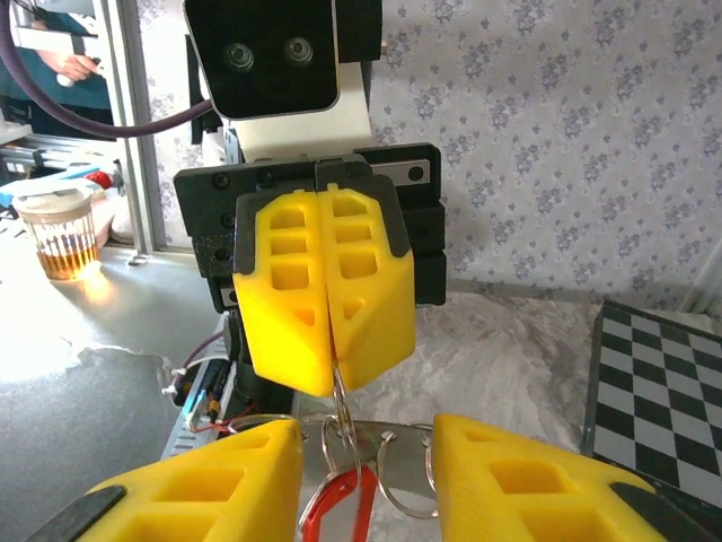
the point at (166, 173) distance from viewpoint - 708 mm.
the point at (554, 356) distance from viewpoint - 637 mm.
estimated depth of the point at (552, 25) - 605 mm.
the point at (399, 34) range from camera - 609 mm.
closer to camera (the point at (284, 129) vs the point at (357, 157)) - The point at (357, 157).
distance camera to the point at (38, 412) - 457 mm.
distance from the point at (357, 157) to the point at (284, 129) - 55 mm.
